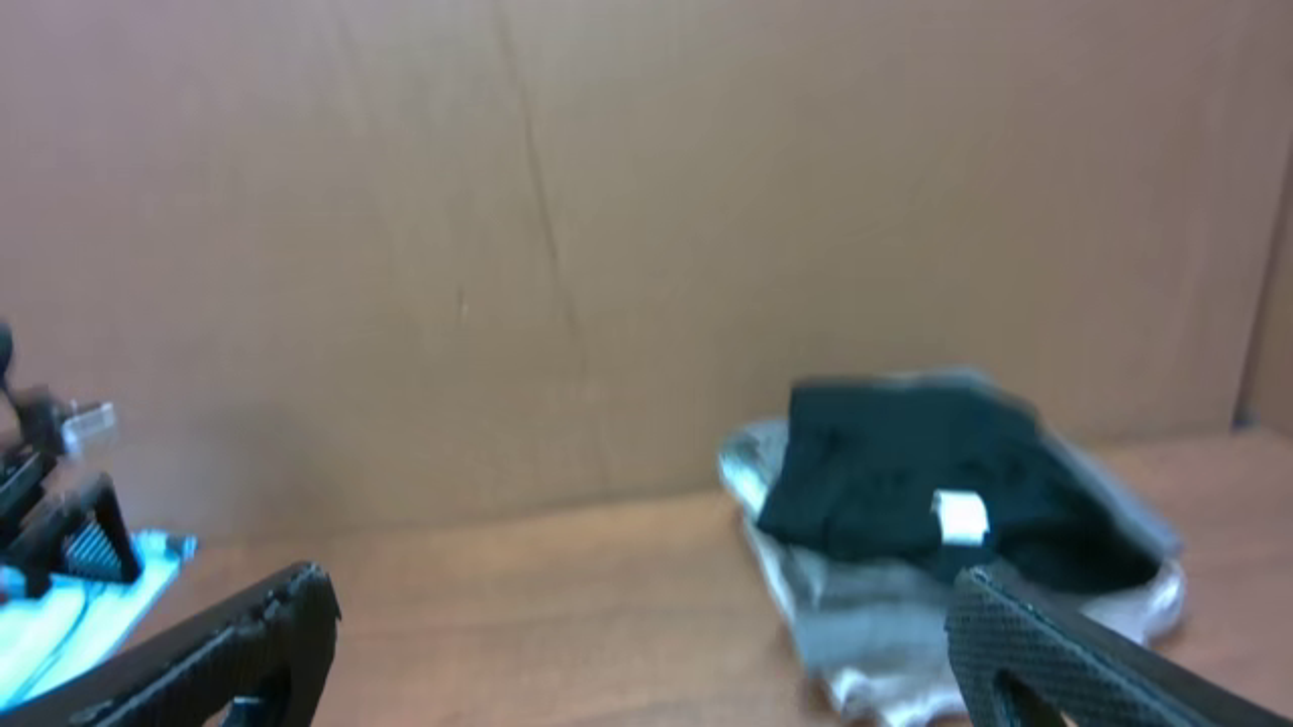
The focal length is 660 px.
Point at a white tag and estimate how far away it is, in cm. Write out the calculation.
Position in the image: (958, 505)
Edges: (960, 491), (960, 544)
Apparent span = 544 - 491 = 53 px
Actual span ≈ 3.7 cm
Distance = focal length · actual span / apparent span = 660 · 3.7 / 53 = 46.1 cm
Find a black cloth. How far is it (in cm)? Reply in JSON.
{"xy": [891, 443], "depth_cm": 51.8}
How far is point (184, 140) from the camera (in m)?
0.581
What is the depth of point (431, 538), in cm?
72.9
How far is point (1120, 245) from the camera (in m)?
0.600
